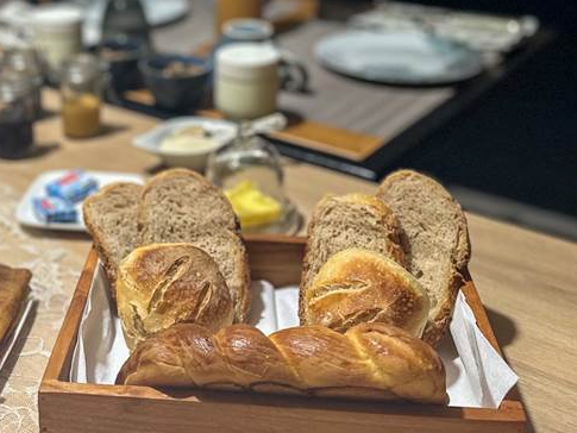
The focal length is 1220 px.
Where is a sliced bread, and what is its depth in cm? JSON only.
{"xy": [431, 240], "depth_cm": 74.8}
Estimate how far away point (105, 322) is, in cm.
73.4
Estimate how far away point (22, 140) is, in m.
1.04
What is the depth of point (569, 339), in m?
0.76
